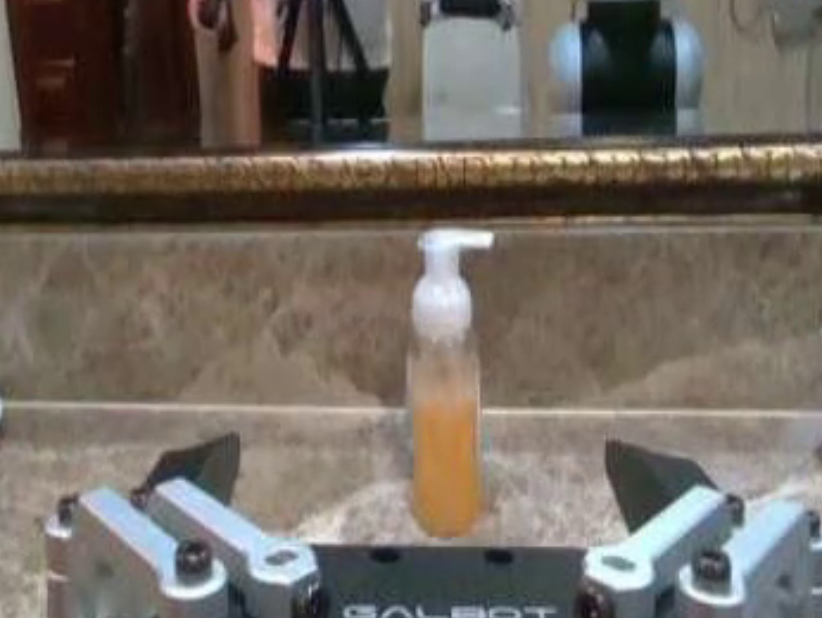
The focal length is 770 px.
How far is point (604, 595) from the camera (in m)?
0.114
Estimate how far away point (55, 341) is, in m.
0.671
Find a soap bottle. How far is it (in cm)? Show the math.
Location: (440, 362)
Endpoints: (406, 383), (478, 385)
Size in the image = √((478 − 406)² + (385 − 383)²) = 72 px
True size ≈ 4.8 cm
Distance from the camera = focal length × true size / size in the image = 770 × 4.8 / 72 = 51.3 cm
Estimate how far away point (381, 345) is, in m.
0.641
